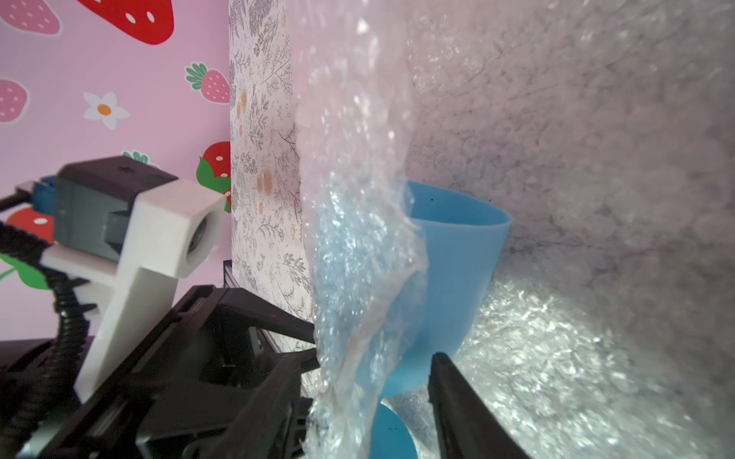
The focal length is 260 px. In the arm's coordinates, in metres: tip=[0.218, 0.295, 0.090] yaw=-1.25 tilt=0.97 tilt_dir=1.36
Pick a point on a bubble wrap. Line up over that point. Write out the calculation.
Bubble wrap: pixel (578, 117)
Going straight down, the gripper lands at: (475, 320)
Offset right in the image ≈ 0.044 m
Offset up in the image ≈ 0.093 m
Image right, in the arm's axes = (cos(yaw), sin(yaw)) = (cos(-1.25), sin(-1.25)) = (0.315, -0.949)
Image up, in the arm's axes = (-sin(yaw), cos(yaw)) = (0.949, 0.315)
Move = offset right * image right + offset up * image up = 0.044 * (0.315, -0.949) + 0.093 * (0.949, 0.315) = (0.102, -0.012) m
Target = tip + move = (0.218, 0.295) + (0.102, -0.012) = (0.320, 0.283) m
Distance to move = sqrt(0.102^2 + (-0.012)^2) = 0.103 m
Lined up already (within 0.02 m)? 0.103 >= 0.02, so no
